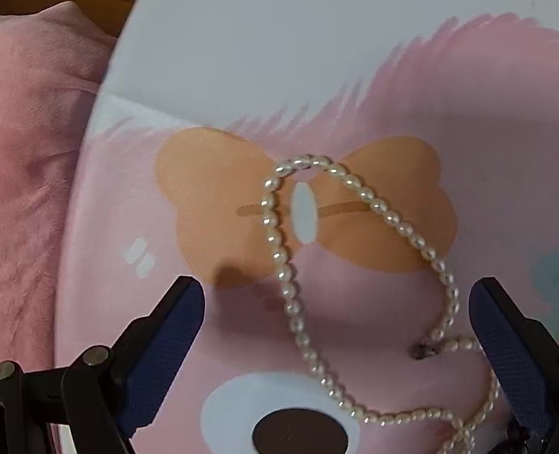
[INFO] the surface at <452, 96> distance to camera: 11.8cm.
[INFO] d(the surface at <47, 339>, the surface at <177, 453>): 29.0cm.
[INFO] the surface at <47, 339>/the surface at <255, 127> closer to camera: The surface at <255, 127>.
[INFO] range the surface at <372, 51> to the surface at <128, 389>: 13.1cm.
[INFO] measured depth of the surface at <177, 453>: 14.7cm.
